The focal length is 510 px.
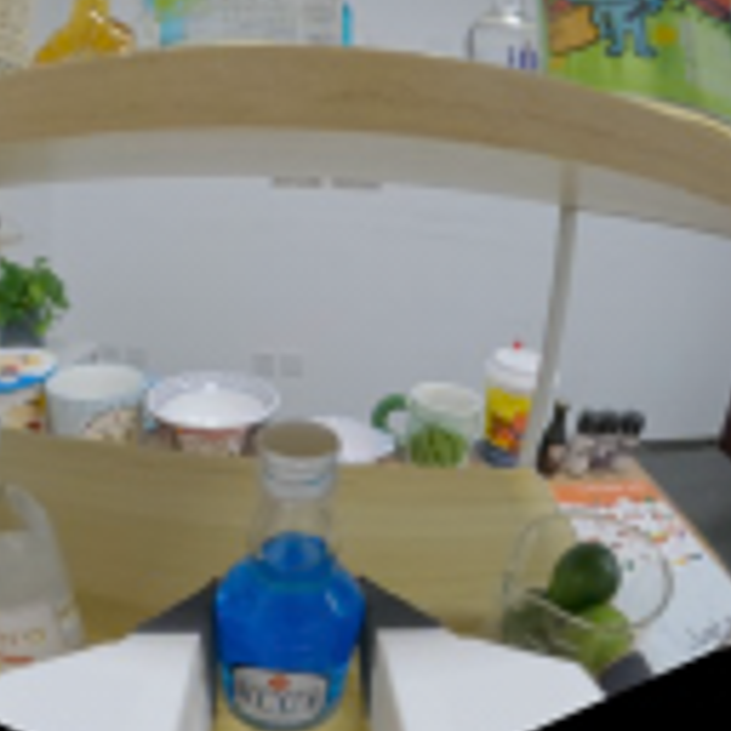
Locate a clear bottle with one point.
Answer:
[8,562]

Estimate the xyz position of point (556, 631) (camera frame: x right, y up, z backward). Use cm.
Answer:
(5.9, -7.6, -12.3)

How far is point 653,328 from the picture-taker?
6.951 ft

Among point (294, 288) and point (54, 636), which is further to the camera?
point (294, 288)

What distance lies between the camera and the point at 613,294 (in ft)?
6.70

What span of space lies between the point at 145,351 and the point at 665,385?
8.200ft

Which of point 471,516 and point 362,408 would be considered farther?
point 362,408

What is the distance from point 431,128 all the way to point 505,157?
0.62 inches

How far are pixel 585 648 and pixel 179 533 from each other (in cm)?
17.7

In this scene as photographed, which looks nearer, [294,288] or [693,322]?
[294,288]

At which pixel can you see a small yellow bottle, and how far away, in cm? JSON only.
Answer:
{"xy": [94, 14], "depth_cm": 14.7}

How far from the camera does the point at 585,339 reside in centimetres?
209.7

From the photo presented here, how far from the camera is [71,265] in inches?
70.24

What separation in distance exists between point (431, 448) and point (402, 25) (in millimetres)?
1753

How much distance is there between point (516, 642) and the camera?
0.14 meters

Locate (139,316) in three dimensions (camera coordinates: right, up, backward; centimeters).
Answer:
(-91.4, 19.7, -188.6)

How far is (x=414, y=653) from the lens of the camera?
9.0cm

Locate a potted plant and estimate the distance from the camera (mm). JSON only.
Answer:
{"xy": [14, 305], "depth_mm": 1105}

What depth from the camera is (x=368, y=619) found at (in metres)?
0.12

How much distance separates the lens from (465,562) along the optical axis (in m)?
0.21

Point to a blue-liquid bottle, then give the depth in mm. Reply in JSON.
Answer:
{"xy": [288, 625], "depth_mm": 109}
